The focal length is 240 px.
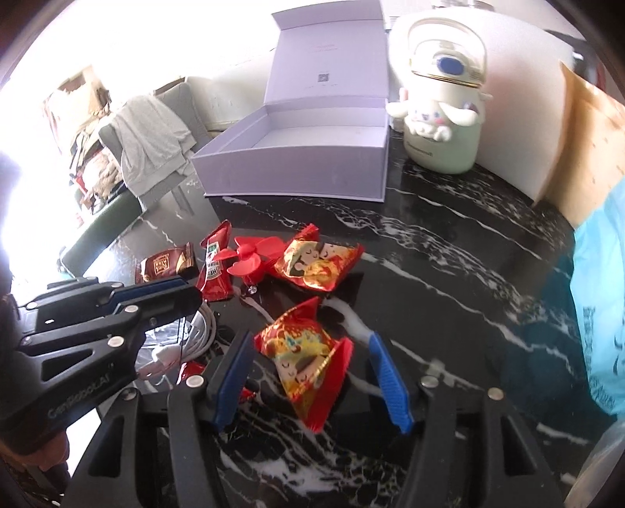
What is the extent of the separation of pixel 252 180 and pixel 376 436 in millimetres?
261

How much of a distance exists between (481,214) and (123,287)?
0.308 meters

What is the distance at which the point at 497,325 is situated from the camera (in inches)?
5.14

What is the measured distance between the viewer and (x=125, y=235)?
0.280 meters

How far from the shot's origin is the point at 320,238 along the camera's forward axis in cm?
20.7

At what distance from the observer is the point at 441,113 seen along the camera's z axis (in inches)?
6.69

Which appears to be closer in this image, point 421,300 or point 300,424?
point 300,424

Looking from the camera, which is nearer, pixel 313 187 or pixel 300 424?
pixel 300 424

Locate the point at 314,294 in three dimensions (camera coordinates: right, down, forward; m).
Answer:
(0.003, 0.018, 0.172)

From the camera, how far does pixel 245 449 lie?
4.37 inches

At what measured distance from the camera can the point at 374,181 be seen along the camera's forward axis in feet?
0.690

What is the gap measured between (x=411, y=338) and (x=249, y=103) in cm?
97.6

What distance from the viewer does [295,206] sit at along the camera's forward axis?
24.1 cm

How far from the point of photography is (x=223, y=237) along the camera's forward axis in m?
0.201

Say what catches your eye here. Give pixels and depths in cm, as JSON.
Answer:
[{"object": "red fan", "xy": [250, 258], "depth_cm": 16.2}, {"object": "red candy packet", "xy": [309, 352], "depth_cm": 11.7}]

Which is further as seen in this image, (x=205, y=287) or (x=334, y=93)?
(x=334, y=93)

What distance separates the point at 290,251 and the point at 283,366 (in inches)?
3.16

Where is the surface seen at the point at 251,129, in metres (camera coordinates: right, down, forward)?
(-0.098, -0.236, 0.345)
